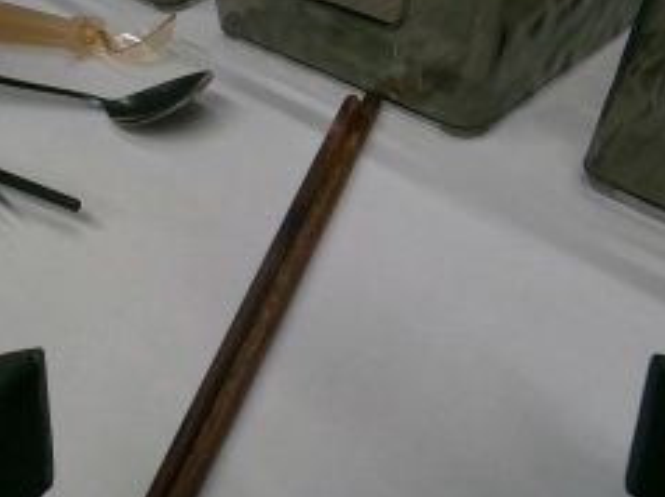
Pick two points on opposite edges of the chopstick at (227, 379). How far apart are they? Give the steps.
Actual size ≈ 1.2 cm
Opposite edges: (207, 369), (247, 389)
Size in pixels = √((247 - 207)² + (389 - 369)²) = 45 px
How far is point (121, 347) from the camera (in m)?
0.175
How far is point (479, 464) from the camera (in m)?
0.142
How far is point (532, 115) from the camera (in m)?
0.227
